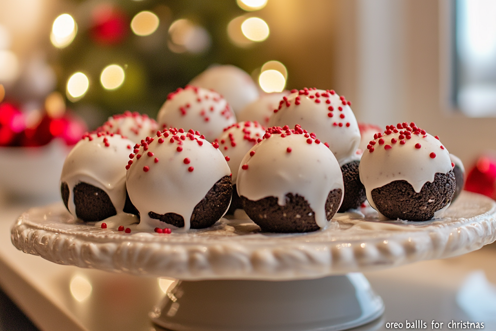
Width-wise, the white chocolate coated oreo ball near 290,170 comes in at 0.04m.
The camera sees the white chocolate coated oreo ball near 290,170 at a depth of 0.26m.
